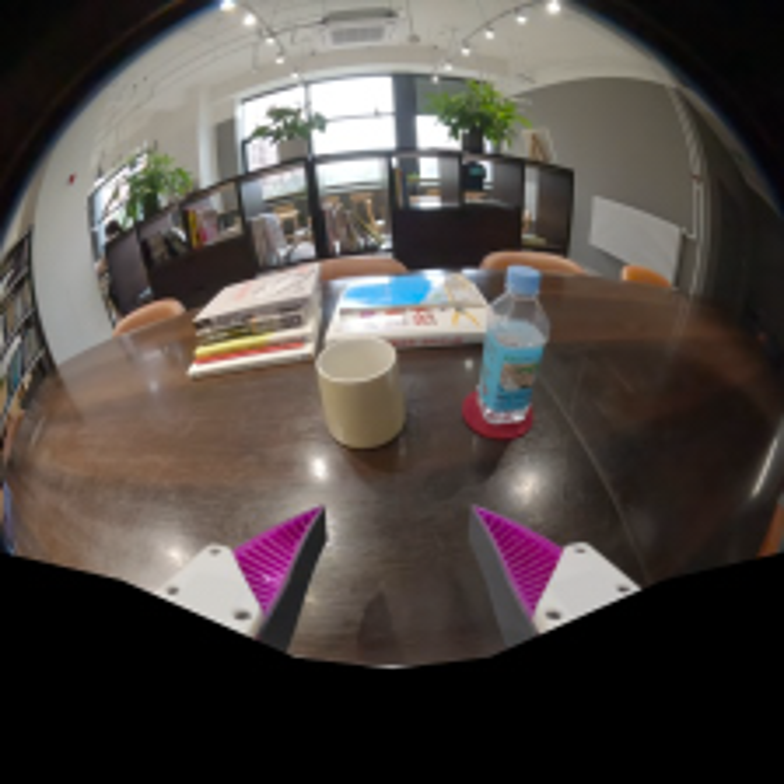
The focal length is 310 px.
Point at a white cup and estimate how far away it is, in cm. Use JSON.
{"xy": [362, 390], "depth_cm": 28.0}
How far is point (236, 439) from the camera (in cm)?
34.4
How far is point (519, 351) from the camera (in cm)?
27.1
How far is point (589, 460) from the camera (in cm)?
28.6
